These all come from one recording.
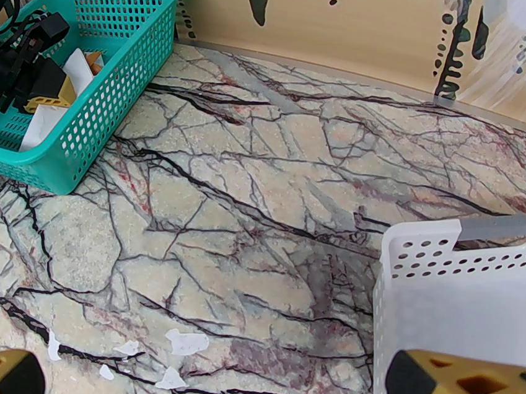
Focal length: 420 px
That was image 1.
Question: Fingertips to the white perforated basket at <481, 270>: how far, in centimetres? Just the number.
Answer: 30.3

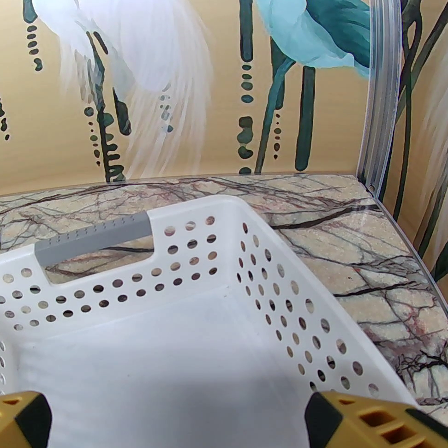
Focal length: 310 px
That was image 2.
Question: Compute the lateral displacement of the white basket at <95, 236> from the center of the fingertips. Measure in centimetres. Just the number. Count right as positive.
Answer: -5.7

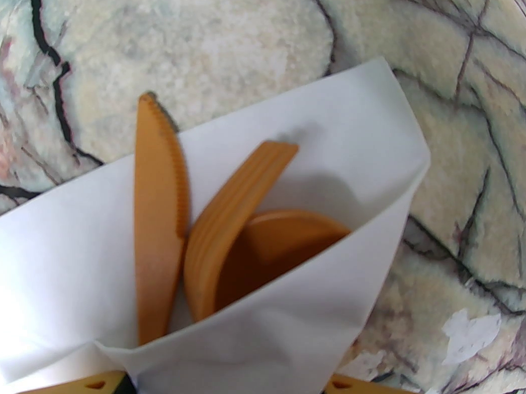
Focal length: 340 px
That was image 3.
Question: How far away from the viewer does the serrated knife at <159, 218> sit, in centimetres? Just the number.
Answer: 8.3

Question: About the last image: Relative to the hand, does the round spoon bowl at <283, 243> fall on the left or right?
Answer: right

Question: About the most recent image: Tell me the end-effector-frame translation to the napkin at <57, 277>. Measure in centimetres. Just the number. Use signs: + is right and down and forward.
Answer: [-5.0, -2.3, 1.0]

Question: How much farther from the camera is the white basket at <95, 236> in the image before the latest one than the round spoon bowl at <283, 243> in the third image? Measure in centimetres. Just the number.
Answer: 12.2

